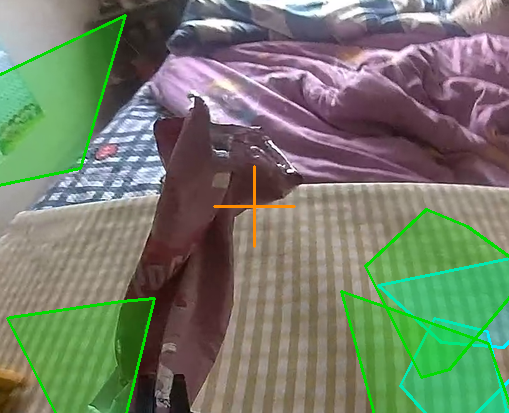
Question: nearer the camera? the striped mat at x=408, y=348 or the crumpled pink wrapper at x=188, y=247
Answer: the crumpled pink wrapper

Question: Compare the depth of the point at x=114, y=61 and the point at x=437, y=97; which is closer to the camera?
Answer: the point at x=437, y=97

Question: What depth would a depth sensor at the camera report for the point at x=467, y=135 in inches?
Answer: 30.3 inches

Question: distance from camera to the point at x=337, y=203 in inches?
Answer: 10.8 inches

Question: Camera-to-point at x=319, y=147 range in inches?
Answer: 33.9 inches

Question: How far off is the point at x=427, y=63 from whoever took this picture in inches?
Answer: 36.4 inches

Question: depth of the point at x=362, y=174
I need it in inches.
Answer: 30.2 inches

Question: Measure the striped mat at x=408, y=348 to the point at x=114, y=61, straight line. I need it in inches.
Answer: 112.2 inches

